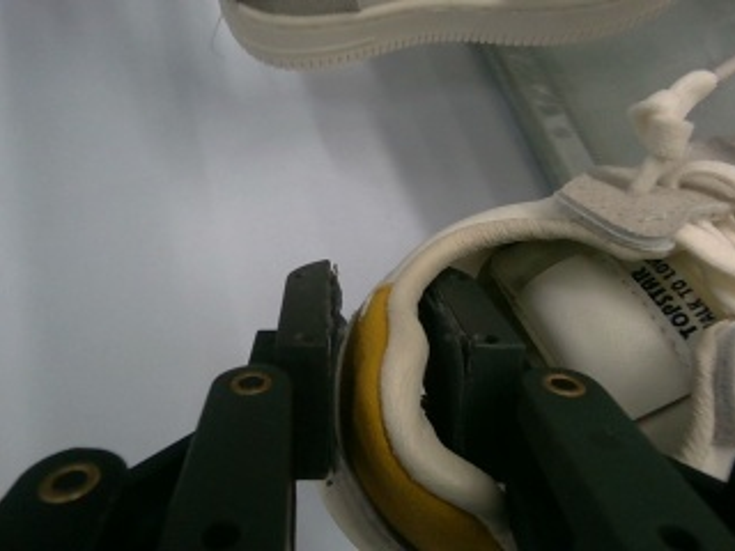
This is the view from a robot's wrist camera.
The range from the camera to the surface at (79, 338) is 18.0 centimeters.
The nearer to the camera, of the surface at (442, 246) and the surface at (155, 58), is the surface at (442, 246).
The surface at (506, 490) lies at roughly 7.4 centimeters from the camera.
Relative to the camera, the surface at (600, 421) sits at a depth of 6.4 centimeters.
